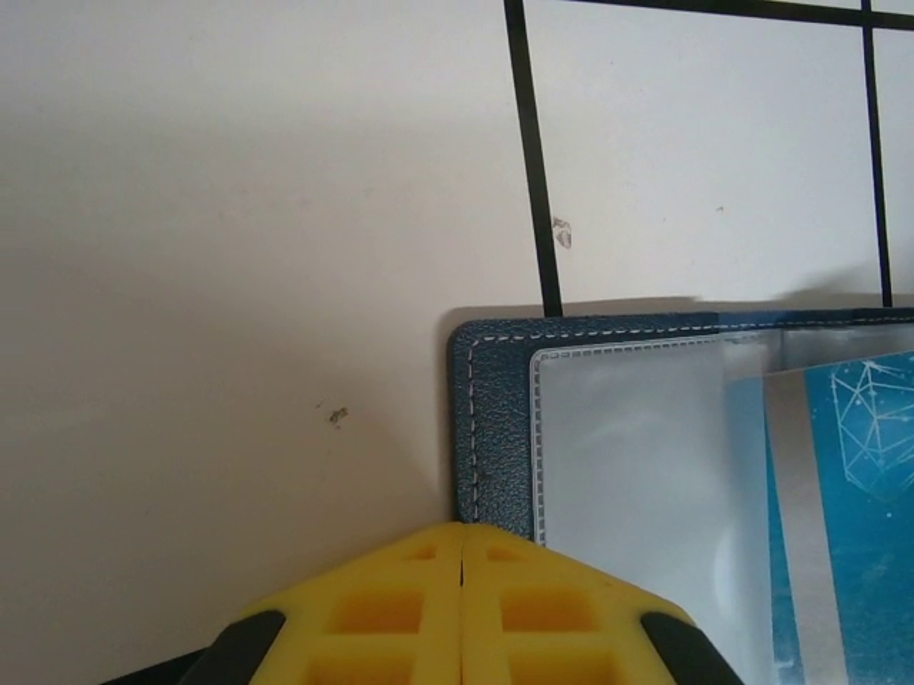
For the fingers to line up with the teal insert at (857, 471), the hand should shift 7.7 cm right.
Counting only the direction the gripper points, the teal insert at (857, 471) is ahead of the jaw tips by 1.8 cm.
